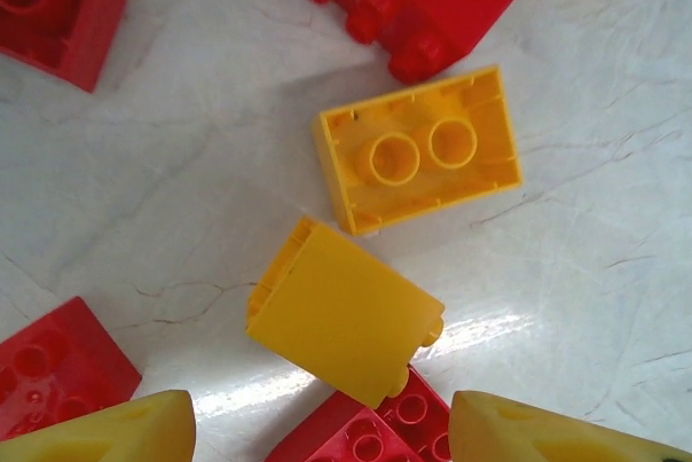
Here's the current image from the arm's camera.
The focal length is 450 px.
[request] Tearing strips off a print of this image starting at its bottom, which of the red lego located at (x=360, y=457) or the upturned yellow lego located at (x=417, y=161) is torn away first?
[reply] the red lego
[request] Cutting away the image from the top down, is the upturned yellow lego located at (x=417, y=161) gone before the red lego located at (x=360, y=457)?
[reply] yes
